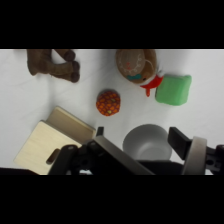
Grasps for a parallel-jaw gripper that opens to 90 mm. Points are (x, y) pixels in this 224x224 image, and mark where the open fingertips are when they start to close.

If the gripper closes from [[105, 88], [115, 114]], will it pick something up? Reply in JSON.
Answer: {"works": true}

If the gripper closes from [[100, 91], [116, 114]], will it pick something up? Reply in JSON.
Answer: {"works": true}

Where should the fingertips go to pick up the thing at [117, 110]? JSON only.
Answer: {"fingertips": [[92, 103], [123, 102]]}

